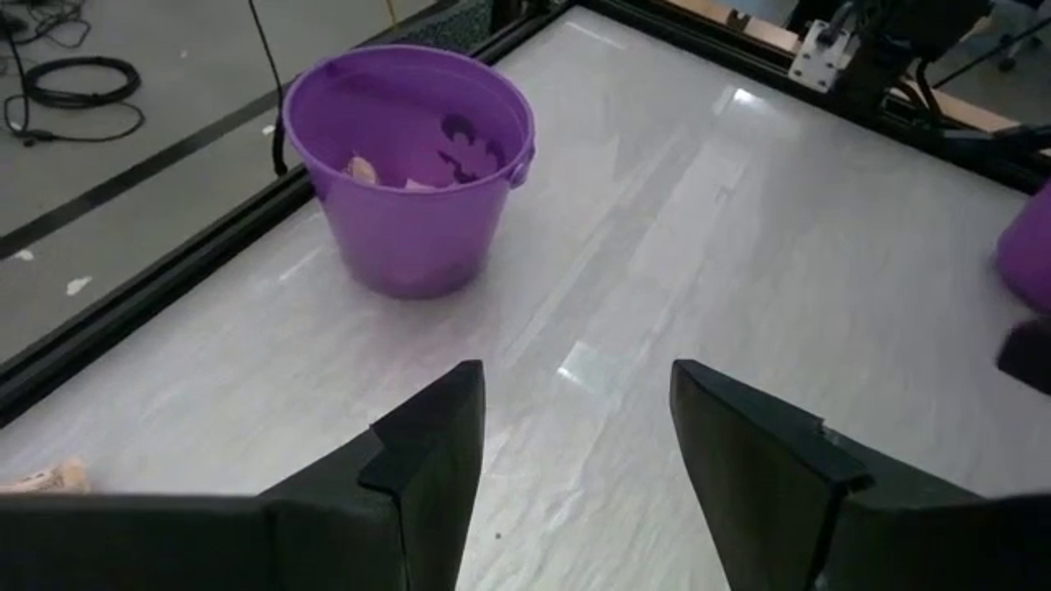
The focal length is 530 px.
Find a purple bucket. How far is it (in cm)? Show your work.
Pixel: (403, 105)
Edges: (375, 48), (477, 273)
Span in the image = sqrt((477 - 375)^2 + (273 - 48)^2) = 247 px
Real span: about 16.6 cm
Distance = focal length * real span / span in the image = 530 * 16.6 / 247 = 35.6 cm
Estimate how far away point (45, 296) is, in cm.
125.7
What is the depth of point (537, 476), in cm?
31.5
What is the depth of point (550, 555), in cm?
29.0
